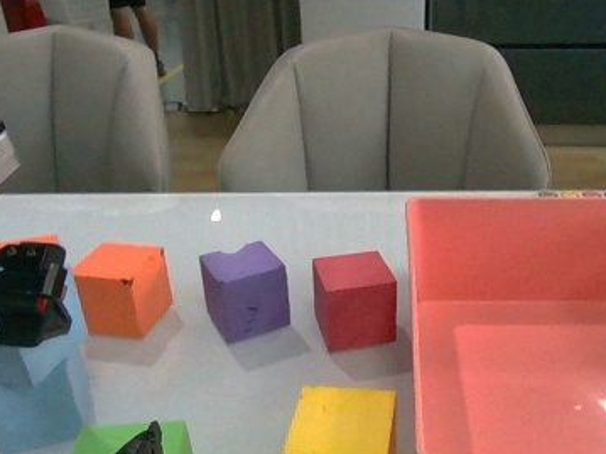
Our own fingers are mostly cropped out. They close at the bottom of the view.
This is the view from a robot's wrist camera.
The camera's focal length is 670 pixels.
Q1. Is the mid-table blue block located at (37,416) left or right of the gripper, and by how much (centimeters)?
A1. 22.9 cm left.

Q2. Is the yellow cube left or right of the gripper, and by how much (centimeters)?
A2. 1.8 cm left.

Q3. How far past the fingertips, in the pointing direction, is the mid-table blue block located at (37,416) (centimeters)?
A3. 27.6 cm.

Q4. Robot self-check: advance 10 cm in gripper direction; still short of the yellow cube?
A4. Yes.

